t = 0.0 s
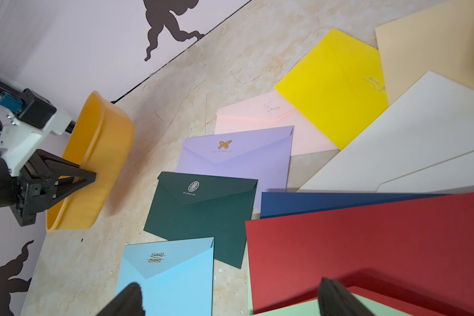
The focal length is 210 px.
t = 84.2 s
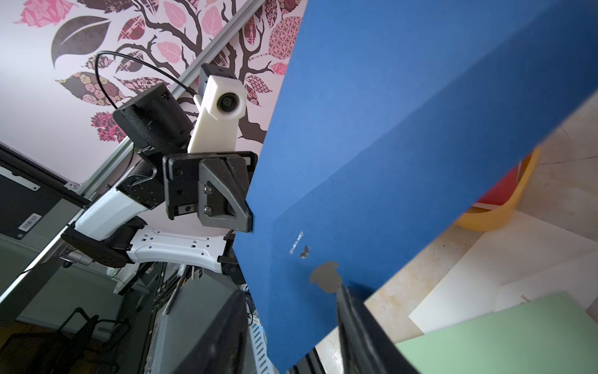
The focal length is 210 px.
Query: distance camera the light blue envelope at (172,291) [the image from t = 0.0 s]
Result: 12.3 inches
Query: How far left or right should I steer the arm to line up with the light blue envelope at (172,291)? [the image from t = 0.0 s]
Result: left 3.5 inches
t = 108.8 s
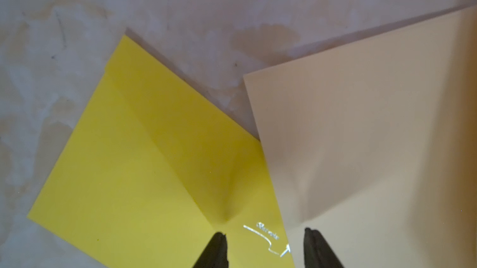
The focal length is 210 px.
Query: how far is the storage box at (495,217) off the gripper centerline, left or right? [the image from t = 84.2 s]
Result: right 10.9 inches
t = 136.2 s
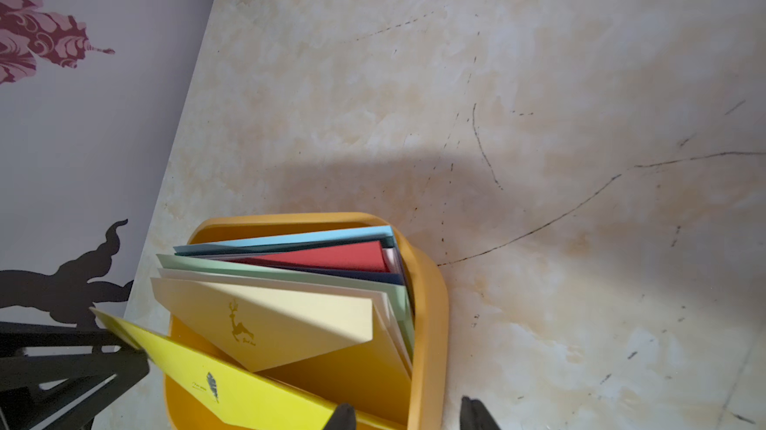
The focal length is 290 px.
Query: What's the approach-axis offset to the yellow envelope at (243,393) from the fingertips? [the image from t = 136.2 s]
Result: 1.9 inches
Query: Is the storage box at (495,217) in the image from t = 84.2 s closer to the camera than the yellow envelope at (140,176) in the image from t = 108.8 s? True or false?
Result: false
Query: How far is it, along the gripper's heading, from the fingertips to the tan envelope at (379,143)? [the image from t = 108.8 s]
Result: 1.0 inches
